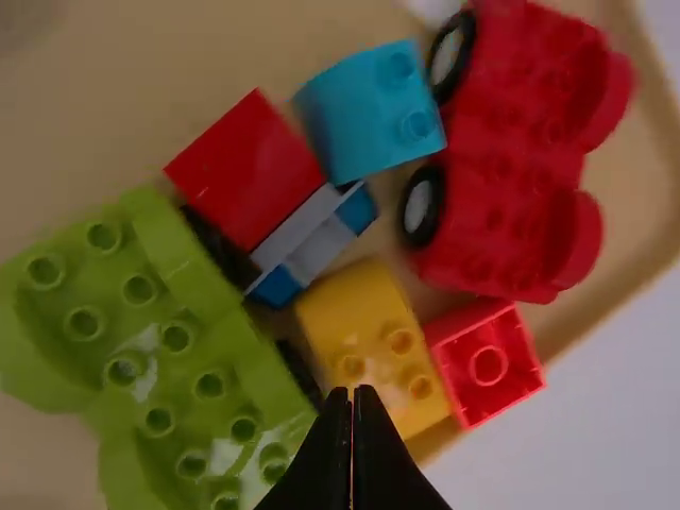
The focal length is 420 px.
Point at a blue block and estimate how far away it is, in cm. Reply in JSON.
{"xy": [369, 114], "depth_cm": 11.4}
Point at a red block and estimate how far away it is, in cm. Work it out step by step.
Position in the image: (480, 345)
Edges: (463, 308), (508, 407)
Size in pixels = √((508 − 463)² + (407 − 308)²) = 109 px
Real size ≈ 3.5 cm
Distance = focal length × real size / size in pixels = 420 × 3.5 / 109 = 13.5 cm
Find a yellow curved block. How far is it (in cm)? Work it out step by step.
Position in the image: (355, 316)
Edges: (336, 273), (410, 435)
Size in pixels = √((410 − 336)² + (435 − 273)²) = 178 px
Real size ≈ 5.8 cm
Distance = focal length × real size / size in pixels = 420 × 5.8 / 178 = 13.7 cm
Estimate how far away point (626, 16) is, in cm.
15.4
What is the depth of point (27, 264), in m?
0.103
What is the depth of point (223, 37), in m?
0.131
